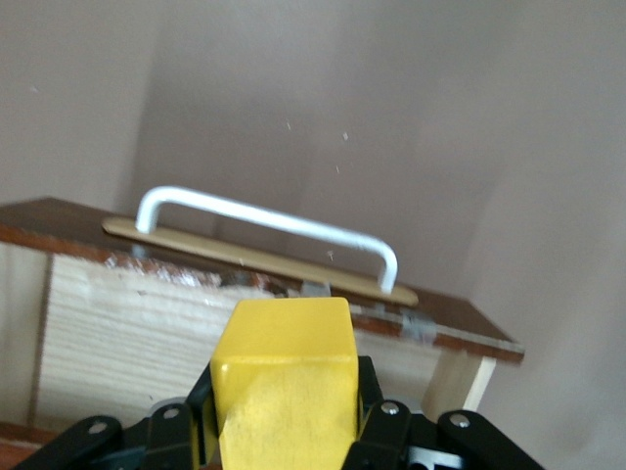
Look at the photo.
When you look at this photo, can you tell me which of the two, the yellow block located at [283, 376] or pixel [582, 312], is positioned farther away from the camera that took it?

Pixel [582, 312]

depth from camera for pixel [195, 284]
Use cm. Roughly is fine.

21 centimeters

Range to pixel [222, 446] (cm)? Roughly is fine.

13 centimeters

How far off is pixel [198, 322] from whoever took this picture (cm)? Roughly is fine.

28 centimeters

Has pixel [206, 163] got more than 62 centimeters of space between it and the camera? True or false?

False

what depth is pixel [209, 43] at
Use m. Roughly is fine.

0.34 meters

